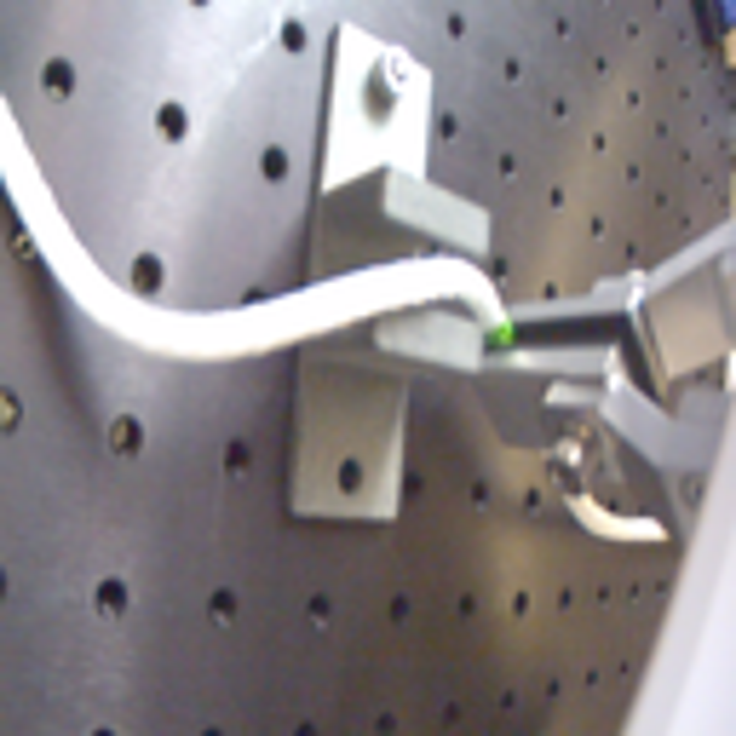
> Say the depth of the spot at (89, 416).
10.8 centimeters
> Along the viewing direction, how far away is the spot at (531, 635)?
18.6 centimeters
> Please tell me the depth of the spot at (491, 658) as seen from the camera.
17.4 centimeters
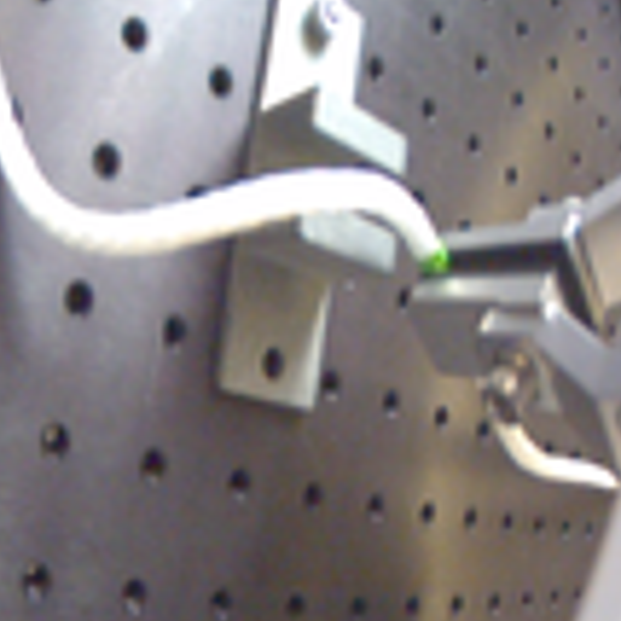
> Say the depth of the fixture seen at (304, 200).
10.7 centimeters
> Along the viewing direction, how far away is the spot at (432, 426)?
20.0 centimeters
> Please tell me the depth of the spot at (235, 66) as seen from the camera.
15.3 centimeters
